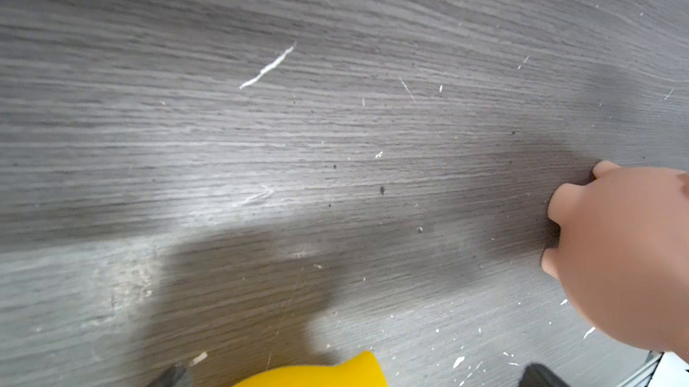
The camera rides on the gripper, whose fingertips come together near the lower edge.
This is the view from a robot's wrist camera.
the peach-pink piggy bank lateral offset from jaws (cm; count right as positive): 17.3
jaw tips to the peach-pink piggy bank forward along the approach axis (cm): 9.4
